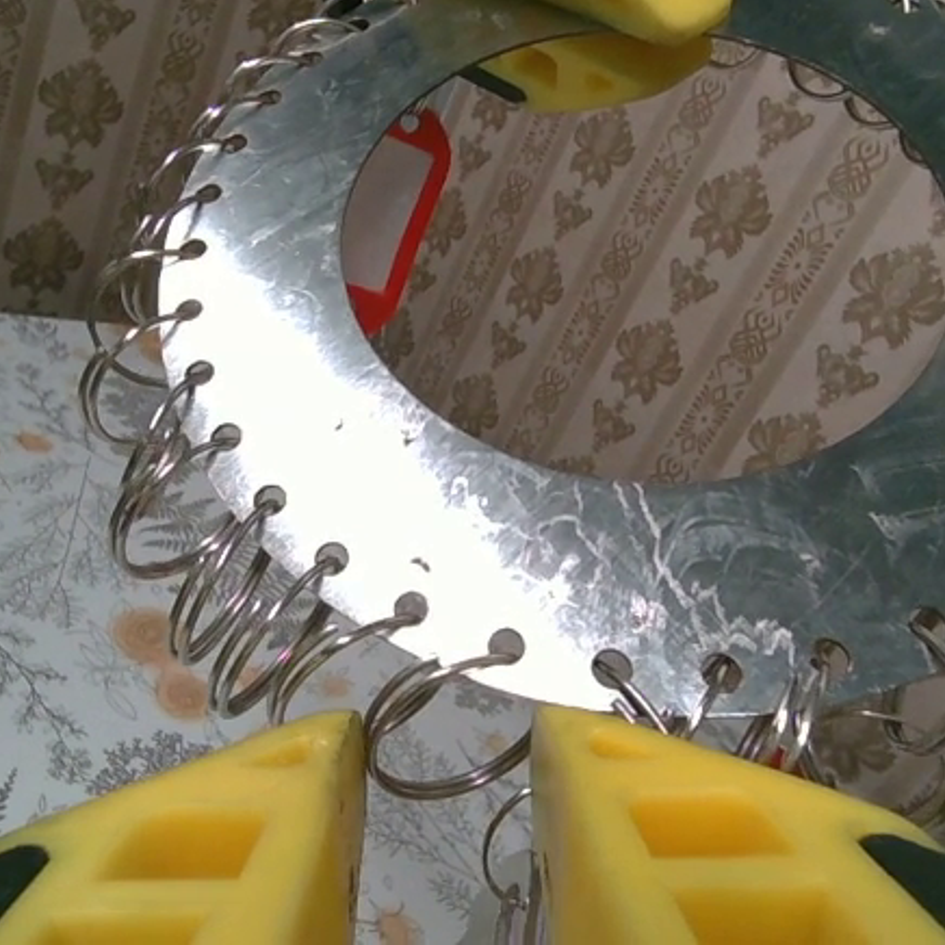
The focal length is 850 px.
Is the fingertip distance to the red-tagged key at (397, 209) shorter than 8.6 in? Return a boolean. true
